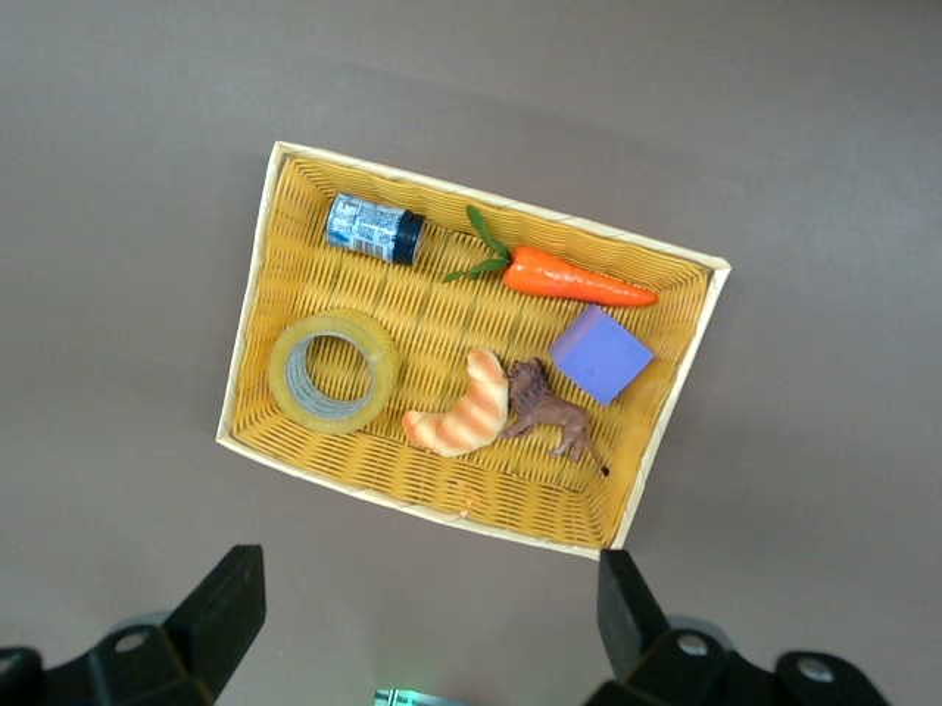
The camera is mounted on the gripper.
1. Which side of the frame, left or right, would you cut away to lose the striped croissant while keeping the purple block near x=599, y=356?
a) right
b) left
b
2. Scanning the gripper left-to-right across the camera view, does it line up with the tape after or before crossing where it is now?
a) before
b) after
a
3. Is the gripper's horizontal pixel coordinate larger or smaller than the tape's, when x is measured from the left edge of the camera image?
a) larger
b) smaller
a
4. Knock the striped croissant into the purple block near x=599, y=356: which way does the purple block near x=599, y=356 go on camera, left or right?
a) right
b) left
a
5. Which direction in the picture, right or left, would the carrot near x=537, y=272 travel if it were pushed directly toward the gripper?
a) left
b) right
a
